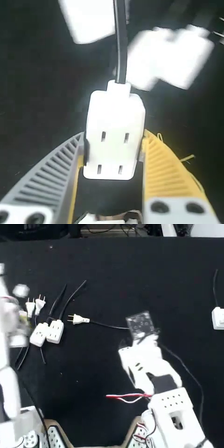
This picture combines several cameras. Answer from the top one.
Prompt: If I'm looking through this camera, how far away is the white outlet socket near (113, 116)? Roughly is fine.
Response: 12 cm

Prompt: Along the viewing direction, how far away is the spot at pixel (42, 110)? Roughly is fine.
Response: 23 cm

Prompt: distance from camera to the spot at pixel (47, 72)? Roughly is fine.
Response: 22 cm

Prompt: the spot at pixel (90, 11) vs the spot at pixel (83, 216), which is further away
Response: The spot at pixel (83, 216)

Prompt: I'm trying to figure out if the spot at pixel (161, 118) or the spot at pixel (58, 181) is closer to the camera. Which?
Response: The spot at pixel (58, 181)

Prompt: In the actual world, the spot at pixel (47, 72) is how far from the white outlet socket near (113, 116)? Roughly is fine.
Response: 13 cm

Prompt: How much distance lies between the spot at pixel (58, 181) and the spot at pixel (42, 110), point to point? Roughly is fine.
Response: 15 cm

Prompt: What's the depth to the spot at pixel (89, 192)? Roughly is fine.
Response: 26 cm

